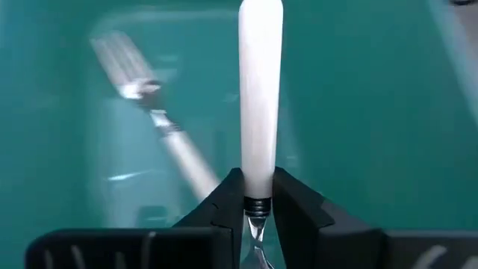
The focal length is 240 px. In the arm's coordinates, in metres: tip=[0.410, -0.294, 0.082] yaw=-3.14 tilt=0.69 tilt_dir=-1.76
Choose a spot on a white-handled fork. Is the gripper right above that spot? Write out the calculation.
White-handled fork: at (261, 89)
Spot straight below the gripper: (260, 177)
Gap right in the picture ≈ -0.008 m
Gap up in the picture ≈ 0.025 m
Picture right, in the arm's axes = (cos(yaw), sin(yaw)) = (cos(-3.14), sin(-3.14)) = (-1.000, -0.002)
Picture up, in the arm's axes = (-sin(yaw), cos(yaw)) = (0.002, -1.000)
Move = gap right × picture right + gap up × picture up = -0.008 × (-1.000, -0.002) + 0.025 × (0.002, -1.000) = (0.008, -0.025) m
Goal = tip + move = (0.410, -0.294) + (0.008, -0.025) = (0.418, -0.319) m
Distance to move = √(0.008² + (-0.025)²) = 0.026 m
Lined up (within 0.02 m)? 0.026 ≥ 0.02, so no
